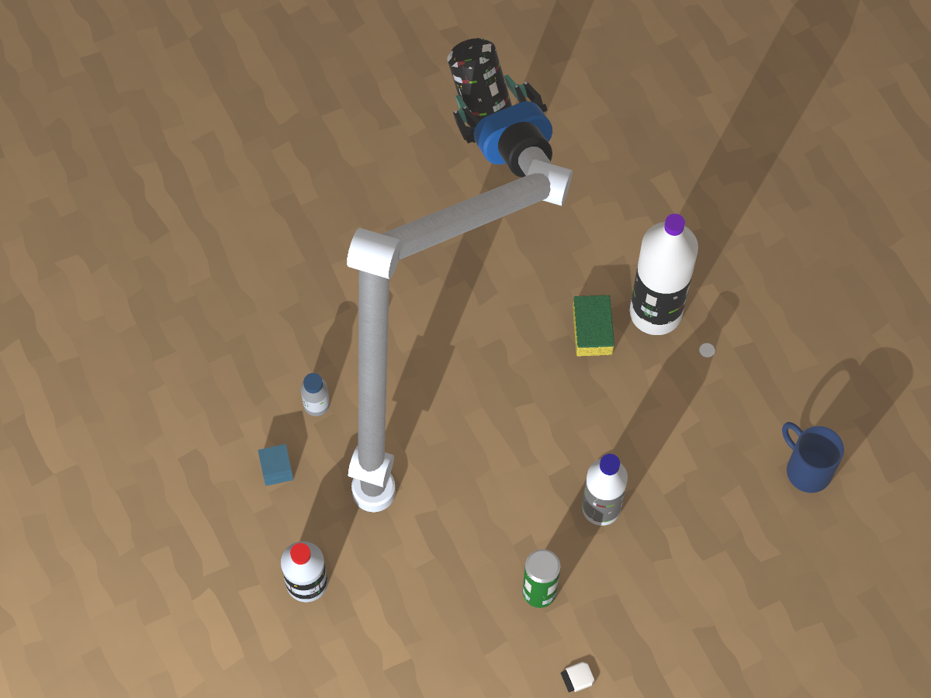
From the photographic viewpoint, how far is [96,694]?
2.977m

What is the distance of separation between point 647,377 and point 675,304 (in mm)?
140

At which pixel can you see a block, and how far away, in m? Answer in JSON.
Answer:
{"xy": [275, 464], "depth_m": 3.086}

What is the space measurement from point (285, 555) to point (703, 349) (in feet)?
2.563

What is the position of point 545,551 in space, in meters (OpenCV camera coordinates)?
(0.120, 0.304, 2.935)

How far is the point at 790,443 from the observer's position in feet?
10.249

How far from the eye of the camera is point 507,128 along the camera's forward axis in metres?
2.835

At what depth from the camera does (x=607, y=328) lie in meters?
3.195

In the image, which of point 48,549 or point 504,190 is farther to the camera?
point 48,549

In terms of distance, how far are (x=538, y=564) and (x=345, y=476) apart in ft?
1.247

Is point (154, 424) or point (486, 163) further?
point (486, 163)

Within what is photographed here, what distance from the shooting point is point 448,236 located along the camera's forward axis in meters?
2.602

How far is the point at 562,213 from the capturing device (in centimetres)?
332.9

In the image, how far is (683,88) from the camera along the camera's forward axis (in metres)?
3.435

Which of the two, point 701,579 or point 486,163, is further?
point 486,163

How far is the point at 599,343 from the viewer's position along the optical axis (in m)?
3.184

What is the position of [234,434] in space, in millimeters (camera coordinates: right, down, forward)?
(-373, 139, 3156)

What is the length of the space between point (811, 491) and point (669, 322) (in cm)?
35.7
